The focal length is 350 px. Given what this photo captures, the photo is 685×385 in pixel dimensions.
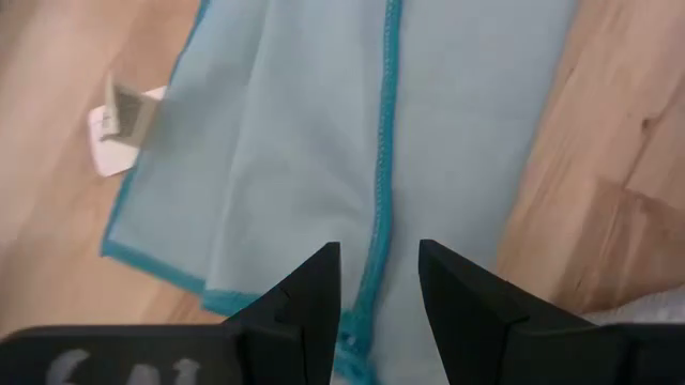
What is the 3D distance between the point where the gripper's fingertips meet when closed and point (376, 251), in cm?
2.4

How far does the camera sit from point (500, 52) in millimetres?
133

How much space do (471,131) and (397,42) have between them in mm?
48

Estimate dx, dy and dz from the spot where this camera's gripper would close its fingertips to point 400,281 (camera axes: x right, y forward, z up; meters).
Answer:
(0.011, 0.022, -0.013)

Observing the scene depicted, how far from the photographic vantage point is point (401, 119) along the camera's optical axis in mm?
139

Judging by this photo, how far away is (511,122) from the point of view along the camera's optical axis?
5.10 inches

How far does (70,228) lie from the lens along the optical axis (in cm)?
17.0

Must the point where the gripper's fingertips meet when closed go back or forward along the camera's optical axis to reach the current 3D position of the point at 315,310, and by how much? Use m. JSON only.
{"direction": "back", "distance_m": 0.044}

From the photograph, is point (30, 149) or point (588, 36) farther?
point (30, 149)

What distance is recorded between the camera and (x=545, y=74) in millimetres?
129

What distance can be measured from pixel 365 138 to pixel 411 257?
0.166ft

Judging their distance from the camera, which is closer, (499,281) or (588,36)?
(499,281)

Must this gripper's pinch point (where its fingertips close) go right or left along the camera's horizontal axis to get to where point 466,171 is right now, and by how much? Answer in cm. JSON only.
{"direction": "right", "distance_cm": 3.5}

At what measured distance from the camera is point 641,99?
0.121 metres

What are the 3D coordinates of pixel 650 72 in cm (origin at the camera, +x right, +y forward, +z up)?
(10.8, 12.2, 4.4)

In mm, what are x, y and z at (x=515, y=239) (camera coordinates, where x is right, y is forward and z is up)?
(62, 125, -16)

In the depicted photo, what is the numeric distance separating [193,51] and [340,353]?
15.0 centimetres

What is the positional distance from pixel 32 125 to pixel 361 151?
18.0 centimetres

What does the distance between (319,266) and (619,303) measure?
10.5 centimetres

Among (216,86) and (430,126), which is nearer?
(430,126)

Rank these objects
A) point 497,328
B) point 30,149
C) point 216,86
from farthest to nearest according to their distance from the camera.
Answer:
point 30,149 → point 216,86 → point 497,328

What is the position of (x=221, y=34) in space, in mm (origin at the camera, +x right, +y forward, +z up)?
(-59, 162, 76)

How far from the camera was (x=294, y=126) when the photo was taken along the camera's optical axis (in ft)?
0.485

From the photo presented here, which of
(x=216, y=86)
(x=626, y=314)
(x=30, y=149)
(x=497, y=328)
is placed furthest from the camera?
(x=30, y=149)

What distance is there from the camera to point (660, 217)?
0.116 meters

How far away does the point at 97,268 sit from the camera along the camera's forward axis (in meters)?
0.163
